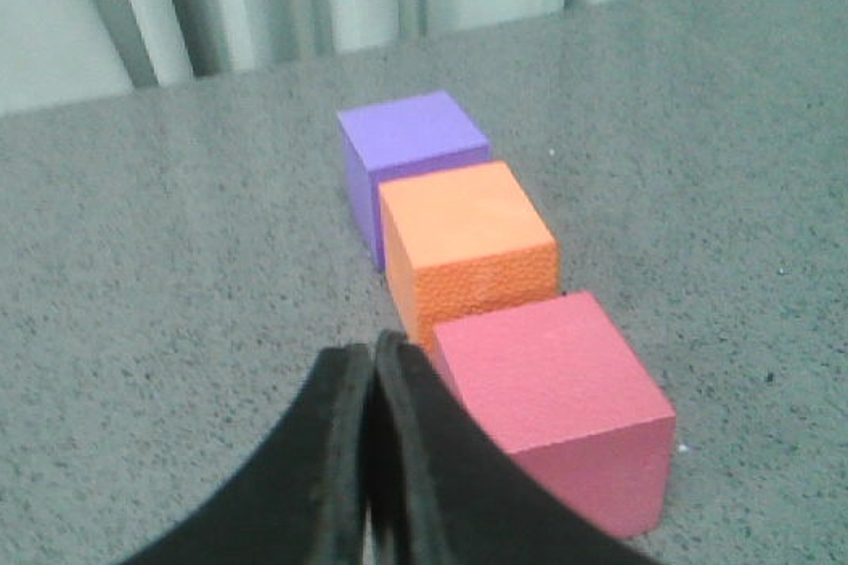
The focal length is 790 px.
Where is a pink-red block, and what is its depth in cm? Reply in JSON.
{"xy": [545, 371], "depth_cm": 25.6}
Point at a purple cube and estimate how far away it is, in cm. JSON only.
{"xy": [423, 134], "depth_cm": 38.8}
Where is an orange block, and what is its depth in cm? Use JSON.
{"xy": [469, 243], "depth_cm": 31.3}
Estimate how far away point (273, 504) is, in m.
0.073
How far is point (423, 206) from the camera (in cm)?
33.7
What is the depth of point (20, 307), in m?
0.402
